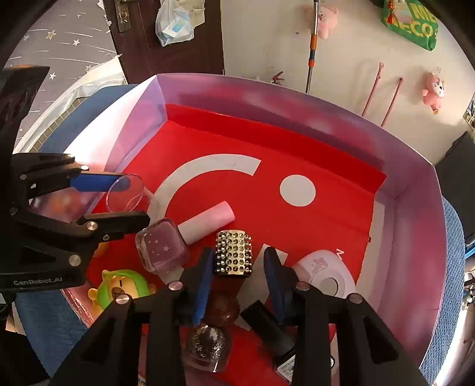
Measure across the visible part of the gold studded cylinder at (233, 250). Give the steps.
Physical size ≈ 3.1 cm
Edges: (232, 276), (234, 229)
Size in pixels = √((234 − 232)² + (276 − 229)²) = 47 px
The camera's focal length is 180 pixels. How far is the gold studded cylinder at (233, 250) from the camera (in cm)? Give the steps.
Distance = focal length × physical size ÷ size in pixels = 180 × 3.1 ÷ 47 = 11.9 cm
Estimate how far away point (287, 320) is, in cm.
6.5
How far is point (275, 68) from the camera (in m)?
0.967
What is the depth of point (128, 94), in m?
0.146
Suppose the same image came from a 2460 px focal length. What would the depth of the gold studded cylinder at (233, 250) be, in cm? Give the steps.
Distance = focal length × physical size ÷ size in pixels = 2460 × 3.1 ÷ 47 = 162.3 cm
